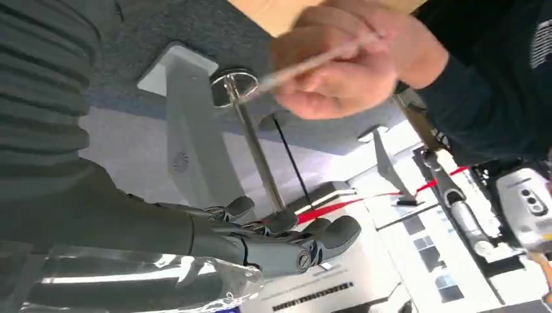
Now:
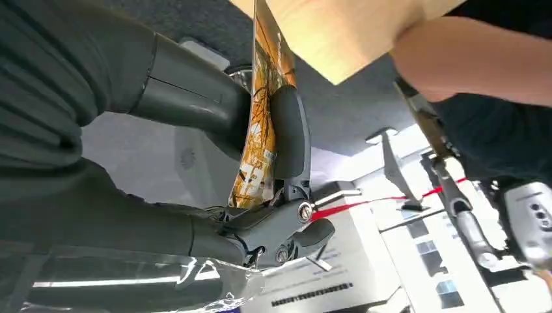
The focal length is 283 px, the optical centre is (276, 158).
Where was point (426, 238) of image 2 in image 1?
[422, 234]
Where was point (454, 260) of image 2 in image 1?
[451, 254]
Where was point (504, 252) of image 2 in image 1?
[498, 239]
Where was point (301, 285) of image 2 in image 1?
[301, 288]
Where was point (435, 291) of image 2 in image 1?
[435, 285]
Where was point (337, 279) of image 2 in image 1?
[337, 279]
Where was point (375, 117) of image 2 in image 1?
[366, 115]
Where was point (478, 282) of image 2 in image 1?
[476, 274]
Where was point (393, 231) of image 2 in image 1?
[390, 228]
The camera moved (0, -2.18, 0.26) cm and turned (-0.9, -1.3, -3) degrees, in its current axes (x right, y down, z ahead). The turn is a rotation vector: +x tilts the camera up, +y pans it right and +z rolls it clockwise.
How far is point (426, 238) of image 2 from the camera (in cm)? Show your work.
Match in image 1: (422, 234)
Lens distortion: small
Without the rotation = (422, 234) rotated by (0.9, 1.3, 3) degrees = (425, 238)
Parallax in x = 425 - 426 = -1 px, too small to triangulate
Estimated depth ≈ 516.2 cm
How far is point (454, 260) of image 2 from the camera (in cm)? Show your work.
Match in image 1: (451, 254)
Lens distortion: small
Without the rotation = (451, 254) rotated by (0.9, 1.3, 3) degrees = (454, 260)
Parallax in x = 454 - 454 = 0 px, too small to triangulate
Estimated depth ≈ 480.1 cm
